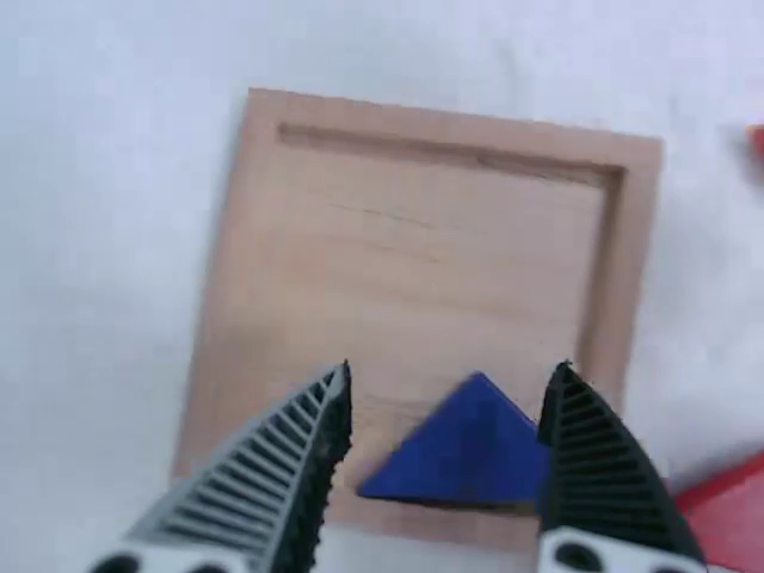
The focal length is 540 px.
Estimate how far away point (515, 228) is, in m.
0.159
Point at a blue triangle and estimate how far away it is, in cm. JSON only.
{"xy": [466, 458], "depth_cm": 15.1}
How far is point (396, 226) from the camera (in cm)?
15.9
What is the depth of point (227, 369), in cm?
15.5
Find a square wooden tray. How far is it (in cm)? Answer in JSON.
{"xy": [454, 119], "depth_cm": 16.1}
